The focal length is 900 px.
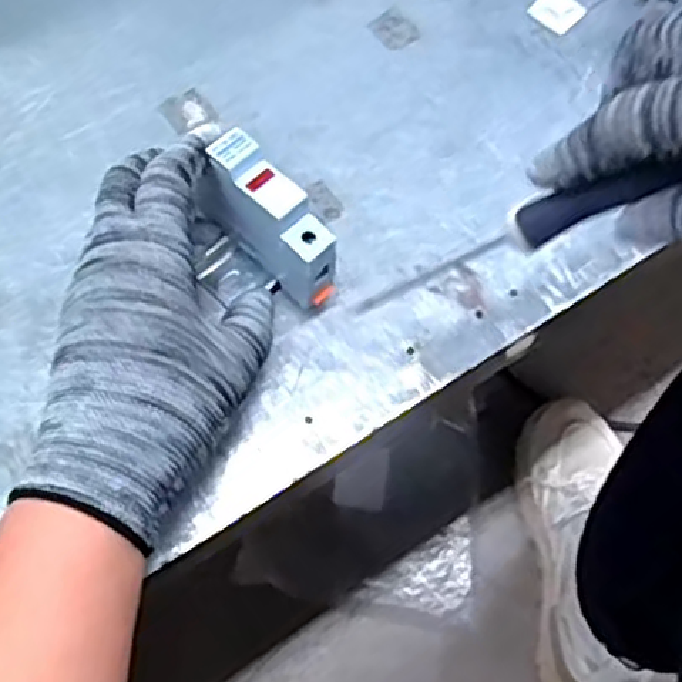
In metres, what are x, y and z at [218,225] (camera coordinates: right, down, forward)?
(-0.057, -0.054, 0.414)

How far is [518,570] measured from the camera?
81.1 cm

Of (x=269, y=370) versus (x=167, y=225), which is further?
(x=269, y=370)

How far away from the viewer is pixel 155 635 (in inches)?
29.77

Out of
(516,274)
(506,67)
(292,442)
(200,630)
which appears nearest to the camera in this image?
(292,442)

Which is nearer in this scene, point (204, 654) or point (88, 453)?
point (88, 453)

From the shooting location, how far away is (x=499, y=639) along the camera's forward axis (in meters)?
0.79

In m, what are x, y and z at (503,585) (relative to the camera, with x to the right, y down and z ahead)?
(0.137, 0.207, 0.803)

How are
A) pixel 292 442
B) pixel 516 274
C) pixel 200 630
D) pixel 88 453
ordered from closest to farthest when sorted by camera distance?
pixel 88 453 → pixel 292 442 → pixel 516 274 → pixel 200 630

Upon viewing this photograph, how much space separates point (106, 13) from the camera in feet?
1.52

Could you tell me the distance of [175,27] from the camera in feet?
1.53

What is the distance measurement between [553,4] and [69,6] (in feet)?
0.86

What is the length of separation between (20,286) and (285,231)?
13.1cm

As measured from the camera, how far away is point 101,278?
338 millimetres

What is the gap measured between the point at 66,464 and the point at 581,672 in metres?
0.55

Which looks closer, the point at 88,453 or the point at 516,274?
the point at 88,453

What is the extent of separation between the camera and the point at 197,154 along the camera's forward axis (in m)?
0.36

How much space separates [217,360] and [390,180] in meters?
0.15

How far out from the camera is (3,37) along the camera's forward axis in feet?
1.49

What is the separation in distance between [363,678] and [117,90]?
20.66 inches

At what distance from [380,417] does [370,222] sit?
9.7 cm

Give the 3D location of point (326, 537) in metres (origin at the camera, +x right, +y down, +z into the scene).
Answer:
(-0.014, 0.170, 0.803)

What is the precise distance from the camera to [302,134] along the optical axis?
0.45 m
